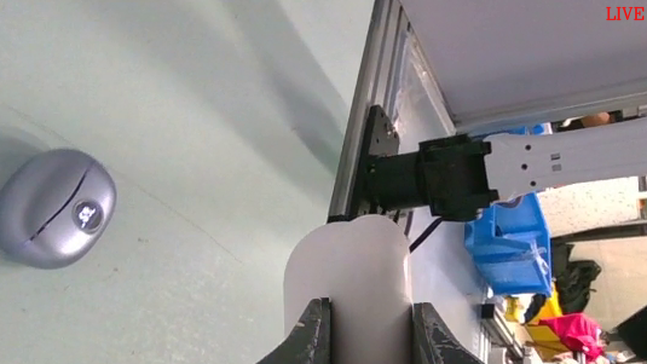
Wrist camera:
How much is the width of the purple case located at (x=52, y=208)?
About 2.4 inches.
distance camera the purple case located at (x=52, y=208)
About 9.7 inches.
